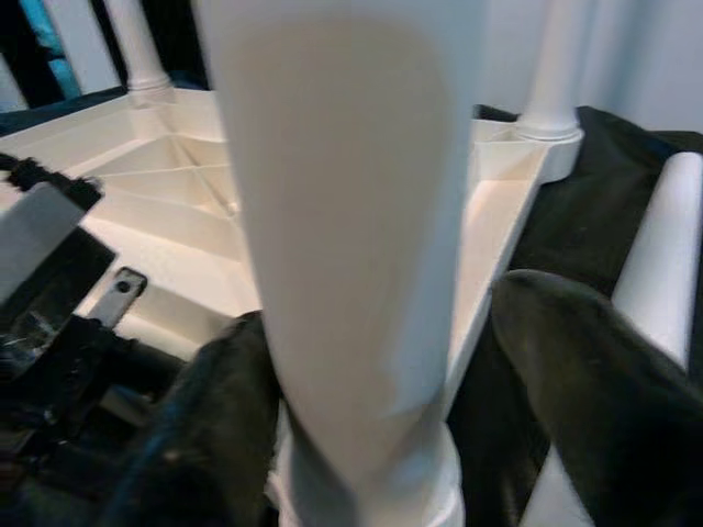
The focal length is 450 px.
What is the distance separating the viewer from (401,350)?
0.230 ft

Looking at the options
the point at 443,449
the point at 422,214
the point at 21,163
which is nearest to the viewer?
the point at 422,214

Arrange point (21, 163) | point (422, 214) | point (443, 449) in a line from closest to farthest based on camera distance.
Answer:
point (422, 214)
point (443, 449)
point (21, 163)

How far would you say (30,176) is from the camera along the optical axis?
0.386ft

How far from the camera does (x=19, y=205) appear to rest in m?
0.102

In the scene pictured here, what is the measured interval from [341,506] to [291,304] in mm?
43

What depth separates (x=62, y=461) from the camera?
0.446 feet

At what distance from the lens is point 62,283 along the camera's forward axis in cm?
10.9

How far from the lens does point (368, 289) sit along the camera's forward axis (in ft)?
0.207

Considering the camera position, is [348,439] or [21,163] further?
[21,163]

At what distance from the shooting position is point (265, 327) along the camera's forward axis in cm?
7.3

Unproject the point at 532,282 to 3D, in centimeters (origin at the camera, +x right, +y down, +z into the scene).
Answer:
(3.3, 0.4, 8.2)

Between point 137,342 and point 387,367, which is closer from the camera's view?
point 387,367

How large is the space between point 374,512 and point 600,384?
4.6 cm

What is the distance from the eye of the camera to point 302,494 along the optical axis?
86 millimetres

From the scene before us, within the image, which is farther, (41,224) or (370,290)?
(41,224)

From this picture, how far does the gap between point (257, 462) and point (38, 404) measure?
103mm

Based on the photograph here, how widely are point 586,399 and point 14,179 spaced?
14.1cm

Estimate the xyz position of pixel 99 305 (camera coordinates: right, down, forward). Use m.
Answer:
(-0.091, 0.017, 0.159)

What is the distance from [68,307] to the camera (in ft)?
0.361

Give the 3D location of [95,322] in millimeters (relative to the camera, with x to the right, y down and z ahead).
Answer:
(-87, 22, 151)

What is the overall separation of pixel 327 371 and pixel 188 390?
0.021 m
